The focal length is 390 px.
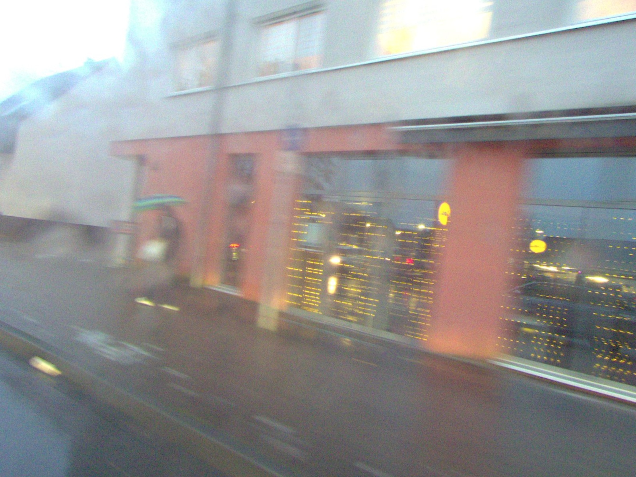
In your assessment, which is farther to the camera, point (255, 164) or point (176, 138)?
point (176, 138)

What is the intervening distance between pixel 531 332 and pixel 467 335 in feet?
2.67

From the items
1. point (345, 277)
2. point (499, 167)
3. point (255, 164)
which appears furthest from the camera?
point (345, 277)

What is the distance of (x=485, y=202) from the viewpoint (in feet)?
17.8

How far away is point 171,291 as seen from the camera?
645 centimetres

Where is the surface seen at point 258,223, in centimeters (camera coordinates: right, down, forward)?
(-120, -28, 796)

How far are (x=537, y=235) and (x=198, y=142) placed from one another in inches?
291

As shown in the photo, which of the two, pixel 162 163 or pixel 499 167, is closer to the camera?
pixel 499 167

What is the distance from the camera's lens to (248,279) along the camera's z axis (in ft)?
26.1

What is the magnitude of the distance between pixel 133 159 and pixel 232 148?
13.8 feet

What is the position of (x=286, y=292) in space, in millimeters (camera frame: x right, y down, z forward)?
(-605, 1005, 7582)

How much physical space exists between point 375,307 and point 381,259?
765 mm

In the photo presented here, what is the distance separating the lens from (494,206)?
5.34 m

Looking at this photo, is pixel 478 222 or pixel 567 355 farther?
pixel 478 222

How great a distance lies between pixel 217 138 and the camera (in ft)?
28.9

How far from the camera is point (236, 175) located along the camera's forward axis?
8766 millimetres

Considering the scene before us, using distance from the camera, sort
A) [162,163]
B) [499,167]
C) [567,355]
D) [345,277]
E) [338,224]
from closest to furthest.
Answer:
[567,355], [499,167], [338,224], [345,277], [162,163]

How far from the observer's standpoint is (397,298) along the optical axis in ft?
21.3

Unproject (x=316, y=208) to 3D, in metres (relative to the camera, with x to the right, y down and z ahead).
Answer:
(-0.03, -0.56, 7.69)

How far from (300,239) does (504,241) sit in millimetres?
3759

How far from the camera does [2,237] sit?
1668 cm

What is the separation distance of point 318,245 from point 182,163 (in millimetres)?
4412

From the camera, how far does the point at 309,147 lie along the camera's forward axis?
5895mm
